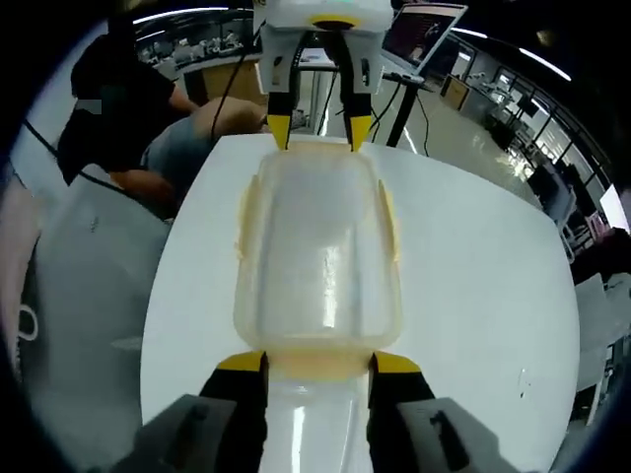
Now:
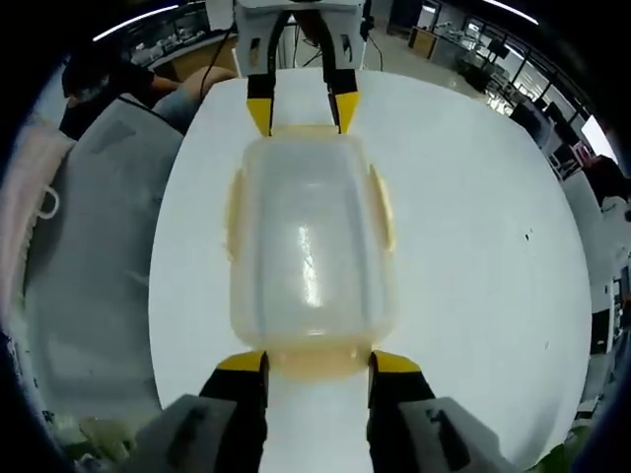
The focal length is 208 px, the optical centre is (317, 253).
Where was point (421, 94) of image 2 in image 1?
[468, 202]
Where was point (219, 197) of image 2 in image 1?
[206, 369]
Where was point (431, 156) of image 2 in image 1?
[460, 329]
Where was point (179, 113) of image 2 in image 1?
[187, 150]
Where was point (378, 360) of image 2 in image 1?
on the gripper
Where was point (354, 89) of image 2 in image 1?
moved
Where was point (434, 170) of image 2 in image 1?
[456, 353]
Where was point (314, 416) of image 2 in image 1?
out of view
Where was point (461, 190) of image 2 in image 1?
[475, 370]
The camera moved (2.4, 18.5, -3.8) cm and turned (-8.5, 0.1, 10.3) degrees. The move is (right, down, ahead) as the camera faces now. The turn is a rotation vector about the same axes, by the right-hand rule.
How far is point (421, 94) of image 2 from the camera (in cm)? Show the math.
In image 1: (468, 202)
Lens distortion: too large to triangulate
Estimated depth: about 34.3 cm
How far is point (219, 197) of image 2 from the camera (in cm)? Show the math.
In image 1: (206, 369)
Lens distortion: too large to triangulate
Estimated depth: about 22.9 cm
